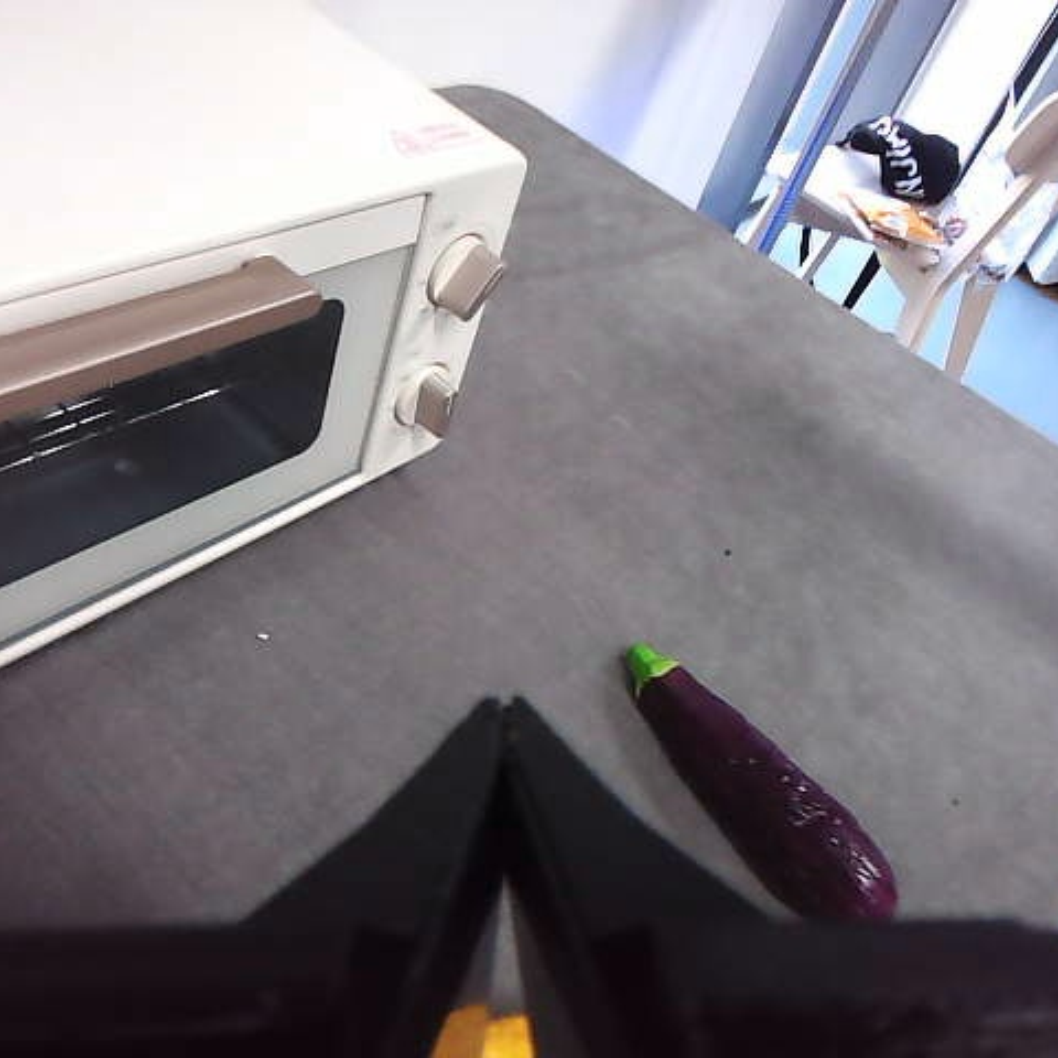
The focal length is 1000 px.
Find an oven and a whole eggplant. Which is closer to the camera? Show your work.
Oven: pixel (113, 333), depth ~ 30.9 cm
Whole eggplant: pixel (763, 787), depth ~ 45.8 cm
Depths: 30.9 < 45.8
Answer: oven
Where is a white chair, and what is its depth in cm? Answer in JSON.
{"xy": [1015, 177], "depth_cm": 168.1}
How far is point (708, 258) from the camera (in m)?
0.894
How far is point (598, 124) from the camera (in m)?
1.288
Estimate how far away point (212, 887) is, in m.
0.393
